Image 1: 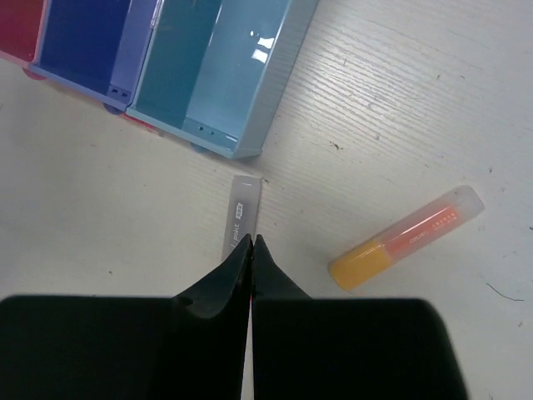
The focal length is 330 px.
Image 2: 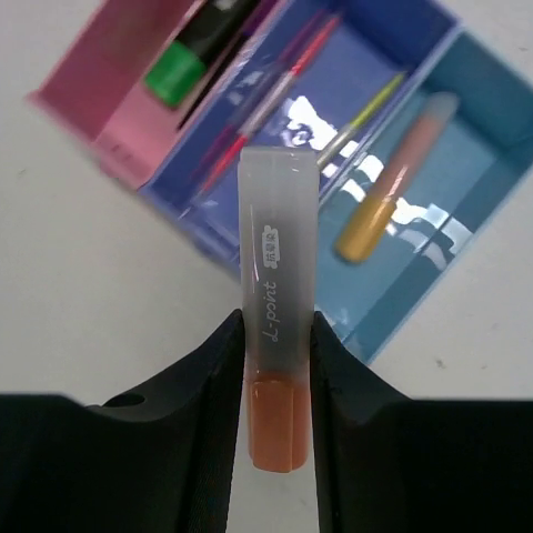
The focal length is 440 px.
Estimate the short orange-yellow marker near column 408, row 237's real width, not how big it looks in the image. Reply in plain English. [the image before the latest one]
Close to 2.5 cm.

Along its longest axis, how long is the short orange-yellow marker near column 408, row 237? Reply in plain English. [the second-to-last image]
Estimated 11.7 cm.

